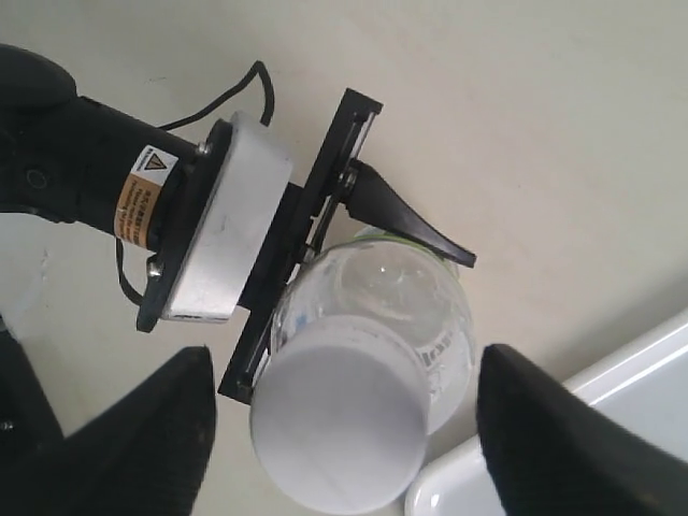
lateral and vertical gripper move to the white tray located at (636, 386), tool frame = 15.7 centimeters to the right / 10.0 centimeters down
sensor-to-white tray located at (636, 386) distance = 28.4 centimeters
